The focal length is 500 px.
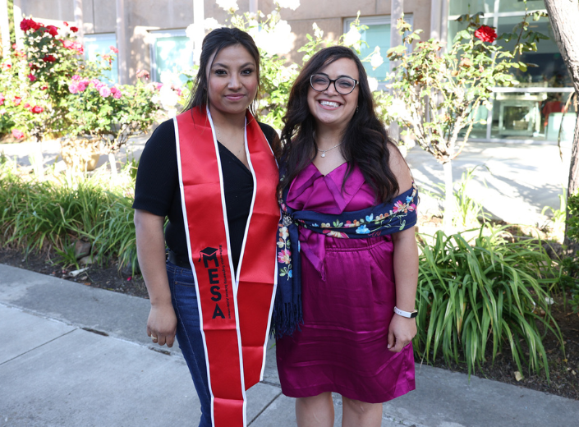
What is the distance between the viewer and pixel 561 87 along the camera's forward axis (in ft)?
34.8

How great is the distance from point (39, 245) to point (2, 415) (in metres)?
2.64

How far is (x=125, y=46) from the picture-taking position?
1317 centimetres

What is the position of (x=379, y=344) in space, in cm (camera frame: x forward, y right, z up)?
(200, 36, -52)

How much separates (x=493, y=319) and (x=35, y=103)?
260 inches

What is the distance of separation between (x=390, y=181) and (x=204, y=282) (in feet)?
2.57

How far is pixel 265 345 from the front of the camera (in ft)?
6.87

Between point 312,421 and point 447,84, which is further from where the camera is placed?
point 447,84

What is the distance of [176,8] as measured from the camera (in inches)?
510

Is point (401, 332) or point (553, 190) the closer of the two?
point (401, 332)

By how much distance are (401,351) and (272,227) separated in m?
0.73

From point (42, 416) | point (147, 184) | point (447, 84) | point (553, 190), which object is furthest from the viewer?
point (553, 190)

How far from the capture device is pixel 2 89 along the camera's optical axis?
24.5 ft

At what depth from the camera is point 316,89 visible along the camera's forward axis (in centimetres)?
195

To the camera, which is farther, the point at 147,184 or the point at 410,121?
the point at 410,121

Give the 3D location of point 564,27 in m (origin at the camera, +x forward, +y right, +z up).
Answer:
(3.39, 1.85, 1.25)

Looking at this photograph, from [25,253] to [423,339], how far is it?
160 inches

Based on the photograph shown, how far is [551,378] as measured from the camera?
113 inches

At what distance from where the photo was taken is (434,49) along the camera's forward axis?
4.57 m

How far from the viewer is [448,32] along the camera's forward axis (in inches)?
420

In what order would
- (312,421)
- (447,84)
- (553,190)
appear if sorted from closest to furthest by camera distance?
(312,421)
(447,84)
(553,190)

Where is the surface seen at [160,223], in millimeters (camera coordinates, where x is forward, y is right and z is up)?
(1830, -468, -37)

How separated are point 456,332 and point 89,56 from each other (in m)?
14.2
